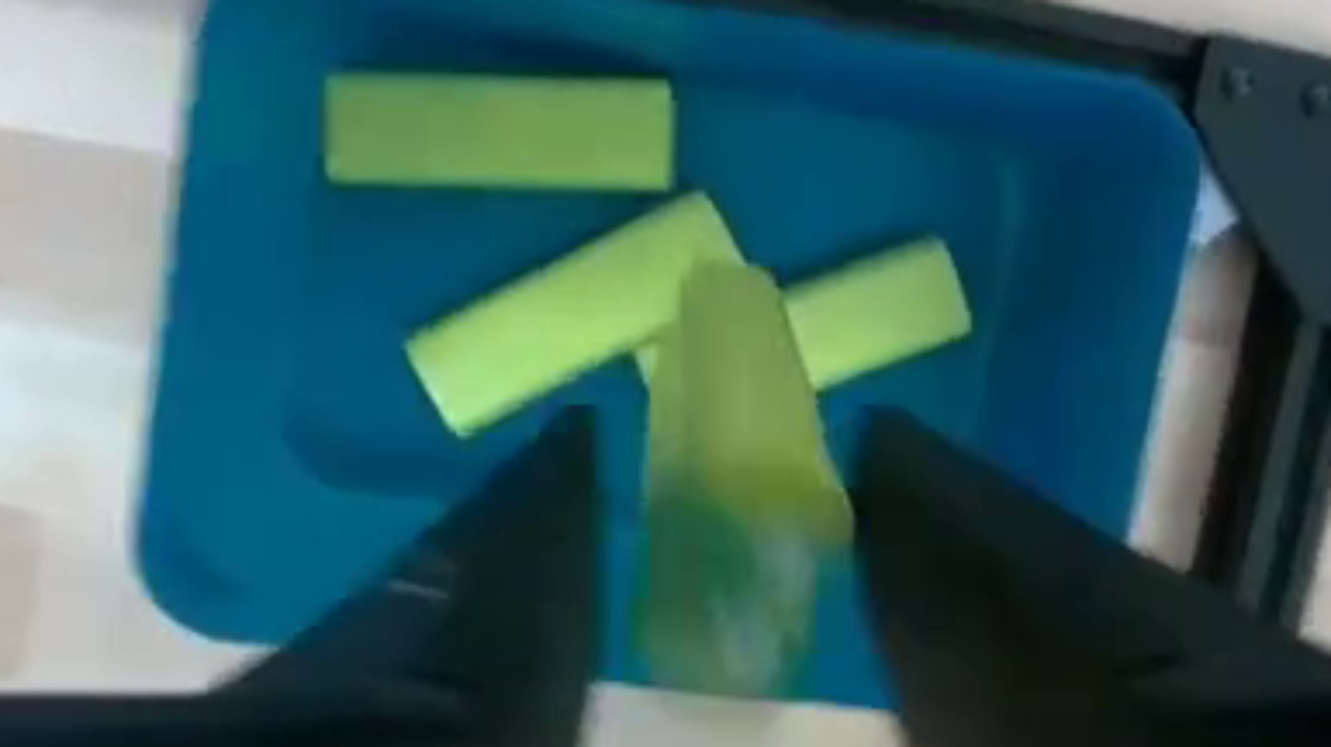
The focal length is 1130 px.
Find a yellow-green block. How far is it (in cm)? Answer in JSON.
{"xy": [423, 126], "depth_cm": 24.7}
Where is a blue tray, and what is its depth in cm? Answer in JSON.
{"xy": [869, 140], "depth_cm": 26.3}
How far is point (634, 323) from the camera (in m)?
0.26
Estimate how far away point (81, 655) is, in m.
0.27
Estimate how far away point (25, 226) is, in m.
0.26
